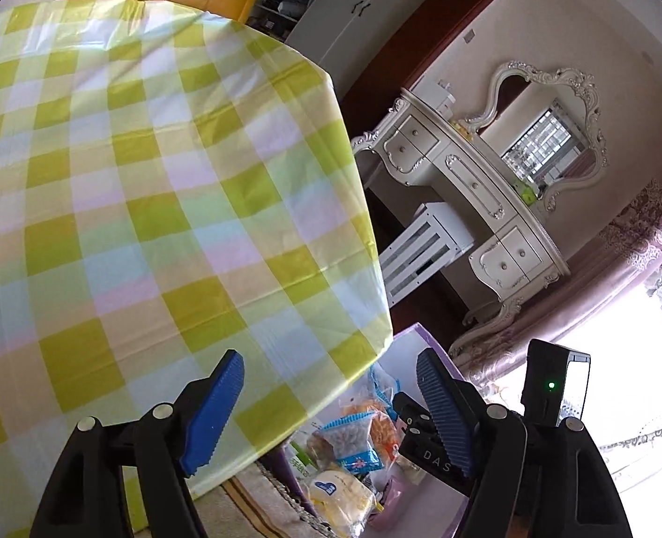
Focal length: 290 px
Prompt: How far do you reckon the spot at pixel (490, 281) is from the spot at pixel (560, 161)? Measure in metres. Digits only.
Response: 3.657

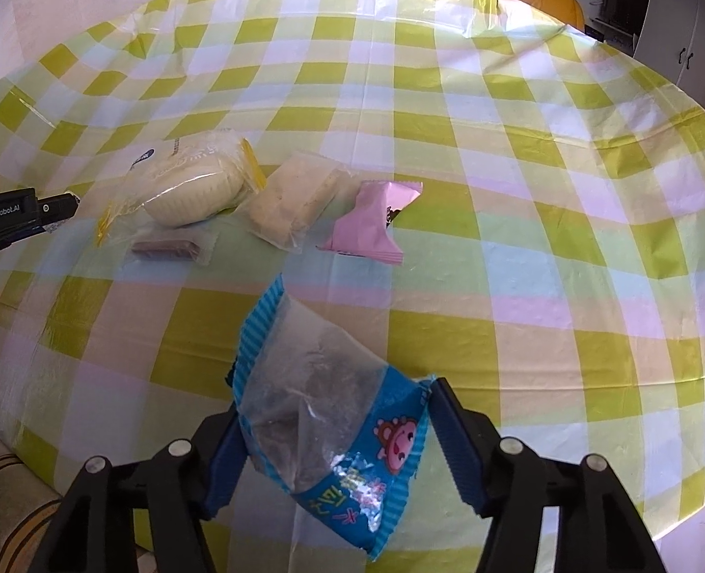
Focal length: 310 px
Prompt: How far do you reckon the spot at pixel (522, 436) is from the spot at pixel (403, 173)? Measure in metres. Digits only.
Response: 0.181

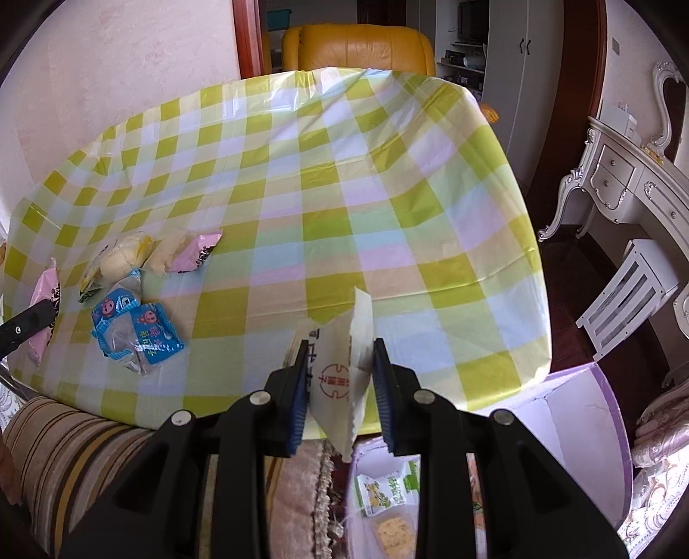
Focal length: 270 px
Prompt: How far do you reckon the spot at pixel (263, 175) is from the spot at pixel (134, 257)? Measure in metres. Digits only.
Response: 0.240

